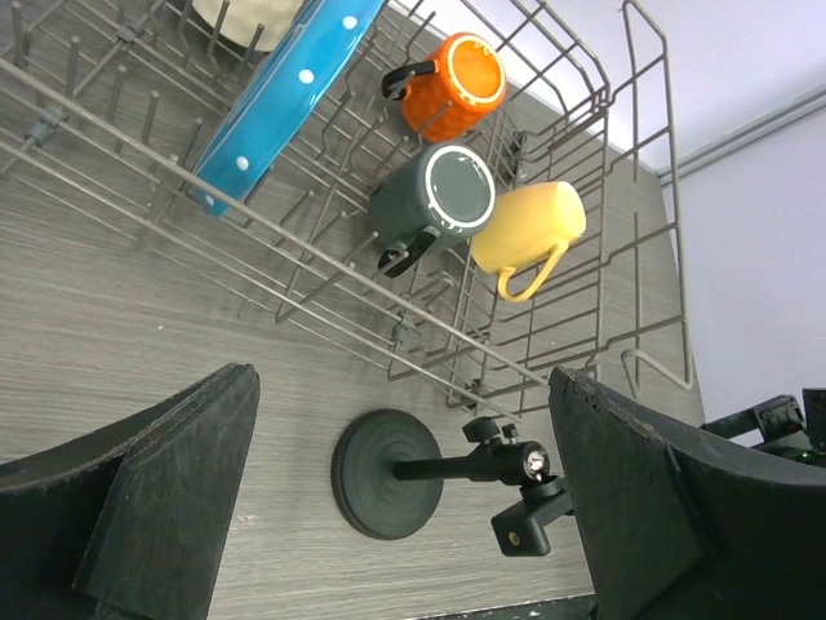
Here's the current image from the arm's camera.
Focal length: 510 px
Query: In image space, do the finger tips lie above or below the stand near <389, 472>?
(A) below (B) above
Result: (B)
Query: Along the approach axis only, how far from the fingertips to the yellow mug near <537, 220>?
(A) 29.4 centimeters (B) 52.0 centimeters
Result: (A)
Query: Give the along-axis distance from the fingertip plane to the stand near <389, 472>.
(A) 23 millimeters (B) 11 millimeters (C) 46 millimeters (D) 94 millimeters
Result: (D)
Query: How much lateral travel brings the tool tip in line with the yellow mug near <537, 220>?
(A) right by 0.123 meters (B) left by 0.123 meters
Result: (A)
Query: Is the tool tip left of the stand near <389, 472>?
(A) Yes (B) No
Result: (B)
